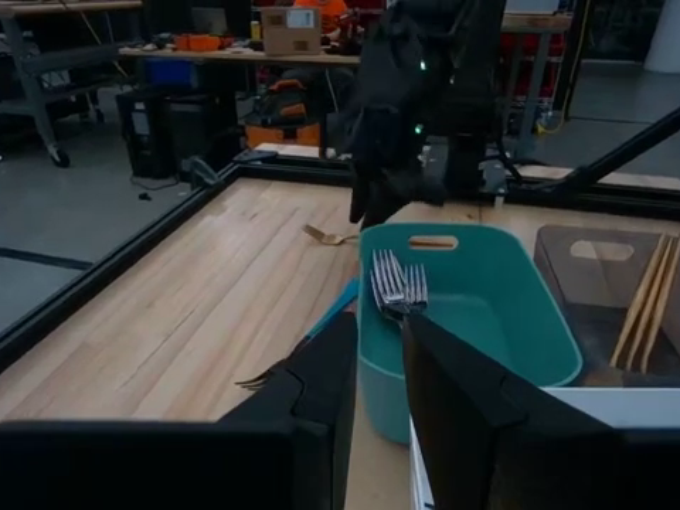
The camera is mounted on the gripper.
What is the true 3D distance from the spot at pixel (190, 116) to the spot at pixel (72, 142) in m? 1.53 m
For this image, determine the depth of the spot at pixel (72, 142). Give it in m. 3.78 m
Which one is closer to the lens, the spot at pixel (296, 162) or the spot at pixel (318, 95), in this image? the spot at pixel (296, 162)
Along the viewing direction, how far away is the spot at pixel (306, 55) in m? 2.66 m
